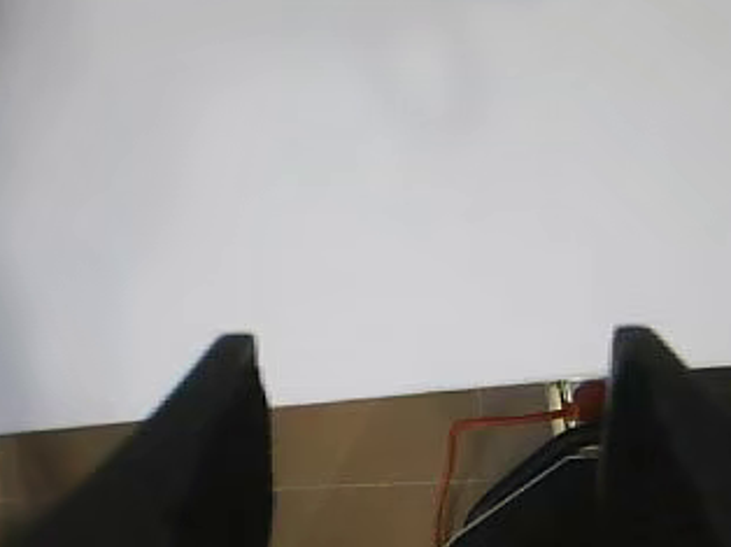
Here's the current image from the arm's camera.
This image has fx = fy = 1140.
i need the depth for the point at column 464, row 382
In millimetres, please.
Close to 330 mm.
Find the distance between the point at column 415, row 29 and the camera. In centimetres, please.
Roughly 33 cm.
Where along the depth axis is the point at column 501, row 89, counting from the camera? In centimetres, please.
It's about 31 cm away.
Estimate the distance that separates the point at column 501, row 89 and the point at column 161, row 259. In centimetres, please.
It comes to 14 cm.
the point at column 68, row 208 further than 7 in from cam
yes
